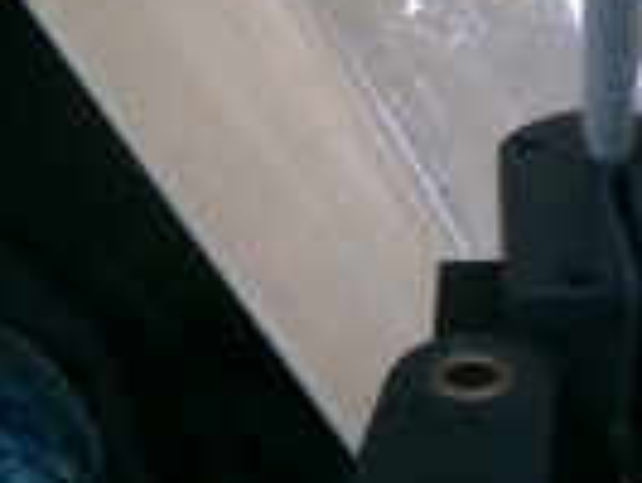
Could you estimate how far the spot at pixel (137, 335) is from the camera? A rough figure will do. 29 centimeters
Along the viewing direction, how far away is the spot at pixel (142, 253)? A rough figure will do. 30 centimeters
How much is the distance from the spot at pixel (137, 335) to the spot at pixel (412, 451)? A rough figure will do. 23 centimeters
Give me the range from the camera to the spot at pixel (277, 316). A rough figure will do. 22 centimeters
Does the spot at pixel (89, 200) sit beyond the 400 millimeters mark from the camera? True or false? False
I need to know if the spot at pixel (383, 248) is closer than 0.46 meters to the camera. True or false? True
